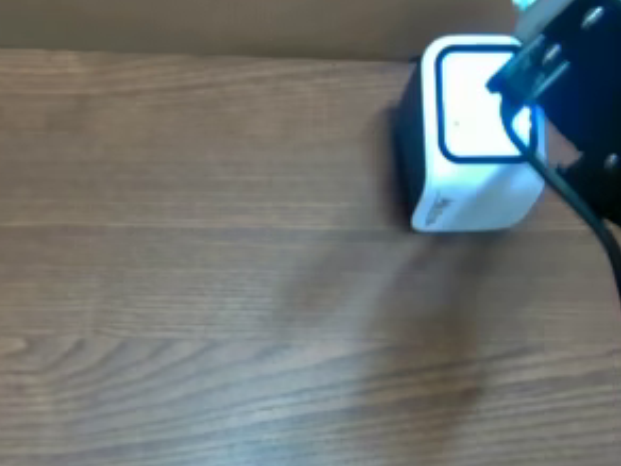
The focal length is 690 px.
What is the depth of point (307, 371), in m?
0.490
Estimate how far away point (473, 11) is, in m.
0.546
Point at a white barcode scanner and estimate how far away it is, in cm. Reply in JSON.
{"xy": [471, 181], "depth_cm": 48.2}
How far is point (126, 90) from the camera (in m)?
0.565
